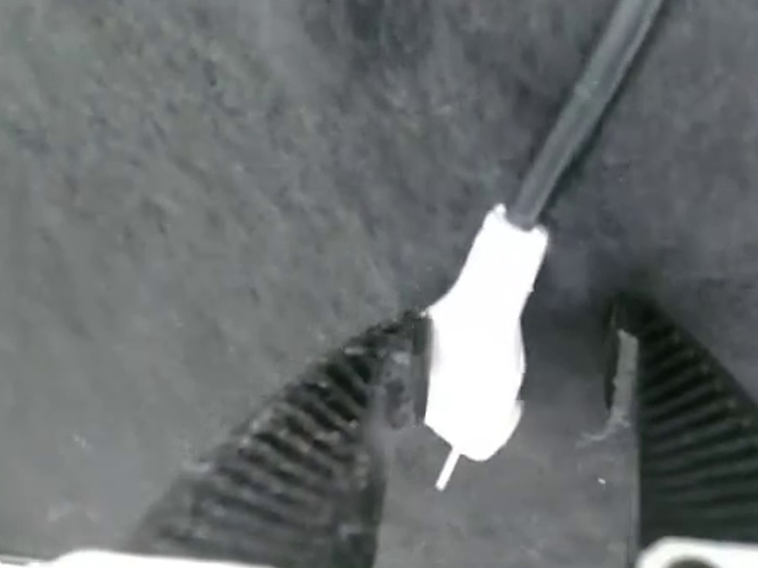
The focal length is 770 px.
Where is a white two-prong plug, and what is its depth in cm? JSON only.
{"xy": [477, 355], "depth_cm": 11.8}
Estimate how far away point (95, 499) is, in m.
0.174
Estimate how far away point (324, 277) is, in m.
0.118
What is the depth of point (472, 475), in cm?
14.5
